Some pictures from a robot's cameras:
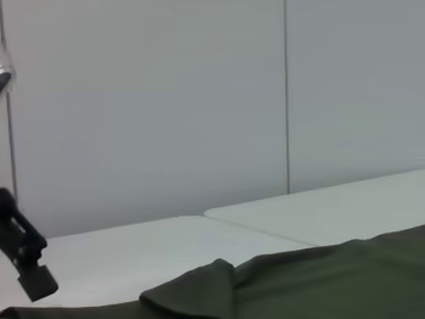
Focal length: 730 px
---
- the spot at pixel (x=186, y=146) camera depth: 1.020 m
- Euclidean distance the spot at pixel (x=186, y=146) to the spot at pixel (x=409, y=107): 0.428 m
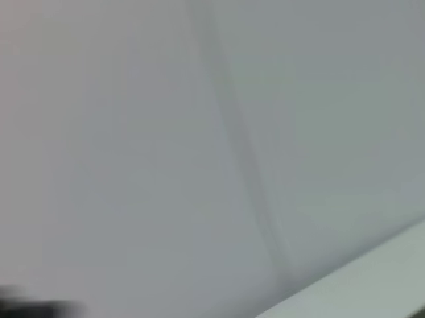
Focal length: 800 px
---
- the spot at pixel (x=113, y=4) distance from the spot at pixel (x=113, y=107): 0.124 m
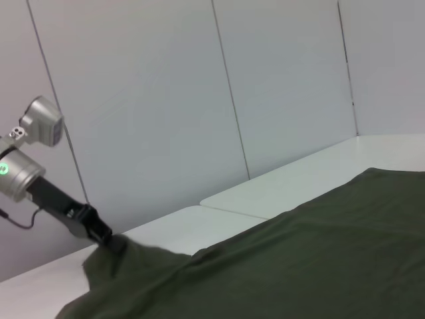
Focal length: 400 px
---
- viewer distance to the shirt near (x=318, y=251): 0.525 m
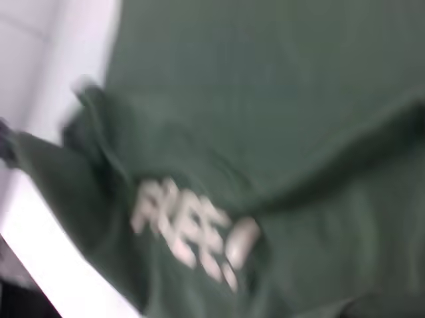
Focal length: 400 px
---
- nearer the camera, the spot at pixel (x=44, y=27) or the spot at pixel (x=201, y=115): the spot at pixel (x=201, y=115)
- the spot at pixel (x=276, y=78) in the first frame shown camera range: 1.083 m
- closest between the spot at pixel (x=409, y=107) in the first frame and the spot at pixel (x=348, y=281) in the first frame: the spot at pixel (x=348, y=281) in the first frame
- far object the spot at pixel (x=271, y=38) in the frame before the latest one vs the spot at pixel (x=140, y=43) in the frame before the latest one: the spot at pixel (x=271, y=38) in the frame before the latest one
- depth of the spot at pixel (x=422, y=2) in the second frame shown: 1.228 m
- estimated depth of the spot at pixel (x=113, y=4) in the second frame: 0.992 m
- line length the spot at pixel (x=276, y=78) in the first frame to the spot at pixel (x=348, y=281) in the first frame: 0.502 m
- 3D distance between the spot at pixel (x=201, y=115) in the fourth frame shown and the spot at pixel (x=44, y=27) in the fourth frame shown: 0.650 m
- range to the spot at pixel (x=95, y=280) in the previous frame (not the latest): 0.602 m
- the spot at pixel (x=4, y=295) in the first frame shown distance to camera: 0.657 m
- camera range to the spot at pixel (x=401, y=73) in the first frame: 1.207 m
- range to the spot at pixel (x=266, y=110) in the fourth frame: 0.319 m
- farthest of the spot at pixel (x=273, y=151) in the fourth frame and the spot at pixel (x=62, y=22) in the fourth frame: the spot at pixel (x=62, y=22) in the fourth frame
